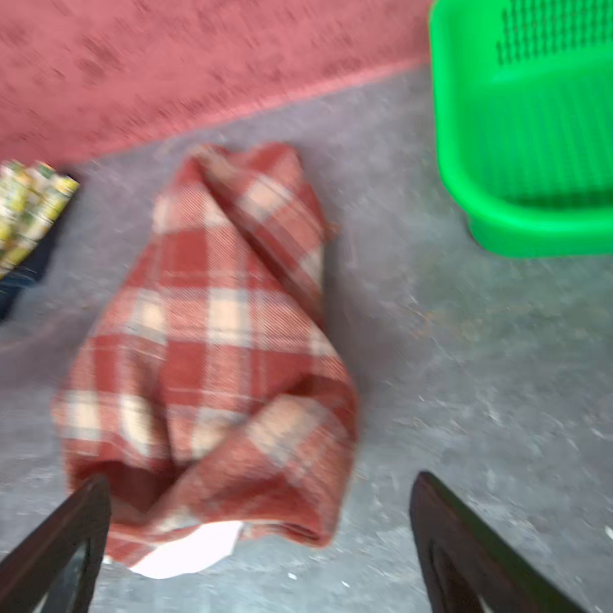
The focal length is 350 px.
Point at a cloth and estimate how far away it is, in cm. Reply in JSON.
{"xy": [205, 407], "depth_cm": 27.7}
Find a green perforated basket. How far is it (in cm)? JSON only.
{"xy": [593, 98], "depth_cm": 30.9}
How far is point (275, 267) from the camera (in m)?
0.31
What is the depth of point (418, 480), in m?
0.09
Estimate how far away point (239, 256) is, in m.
0.29
